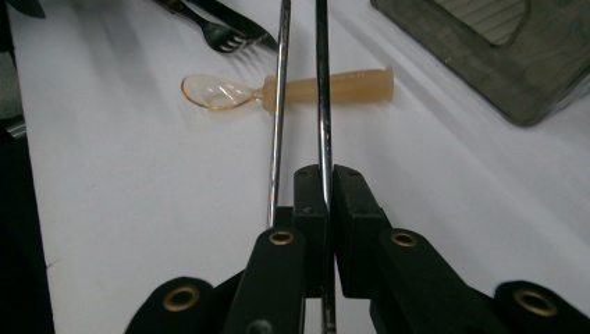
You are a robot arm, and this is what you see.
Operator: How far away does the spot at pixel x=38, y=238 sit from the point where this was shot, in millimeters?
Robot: 178mm
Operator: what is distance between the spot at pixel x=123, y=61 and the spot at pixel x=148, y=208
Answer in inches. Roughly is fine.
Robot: 5in
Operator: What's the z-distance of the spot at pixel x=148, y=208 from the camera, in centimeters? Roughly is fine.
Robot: 17cm
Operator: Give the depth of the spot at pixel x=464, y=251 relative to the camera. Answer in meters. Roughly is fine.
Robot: 0.14m
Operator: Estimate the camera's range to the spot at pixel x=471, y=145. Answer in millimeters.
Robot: 168mm
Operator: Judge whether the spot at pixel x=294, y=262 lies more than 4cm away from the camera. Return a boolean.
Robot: True
